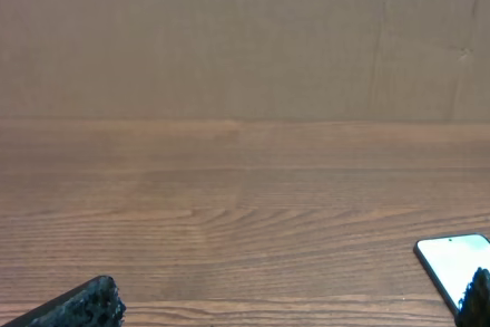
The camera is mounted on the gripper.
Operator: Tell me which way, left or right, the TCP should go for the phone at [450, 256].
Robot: Right.
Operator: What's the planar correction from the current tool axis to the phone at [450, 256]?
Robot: Right 14.4 cm, then down 15.1 cm.
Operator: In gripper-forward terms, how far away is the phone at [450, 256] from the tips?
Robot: 19.7 cm.
